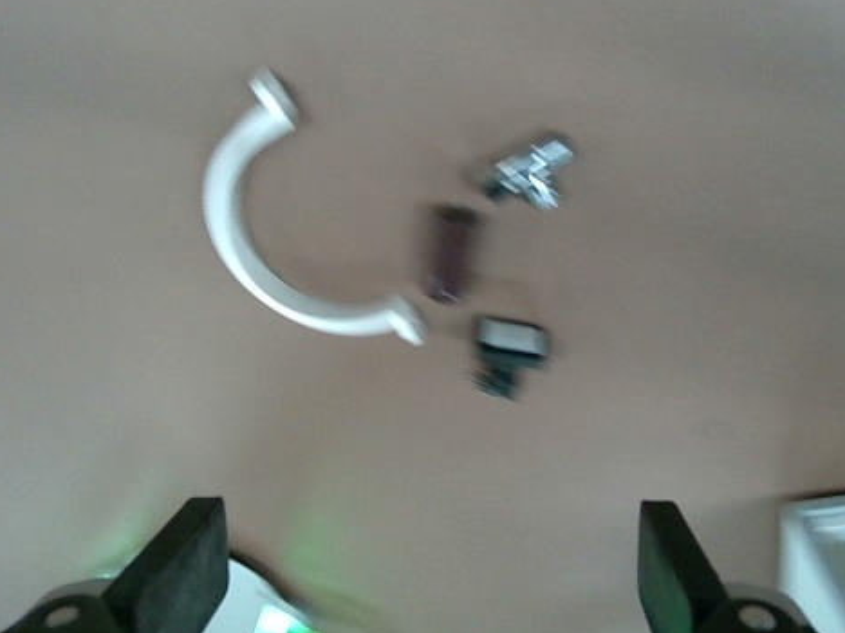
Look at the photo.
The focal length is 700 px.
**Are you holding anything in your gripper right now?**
No, my gripper fingers are open with nothing between them.

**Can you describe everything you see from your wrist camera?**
I see a plain beige-brown surface with a white curved piece, a dark brown cylinder-like object, a shiny silver metal part and a small dark object with a pale top. Two dark gripper fingers show at the bottom of the view, with a white rounded object with a green glow at the lower left and part of a white object at the lower right. The image is a bit blurry.

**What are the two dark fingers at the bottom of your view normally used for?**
They are used for grasping and holding objects.

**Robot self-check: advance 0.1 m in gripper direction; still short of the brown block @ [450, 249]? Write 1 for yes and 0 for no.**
1

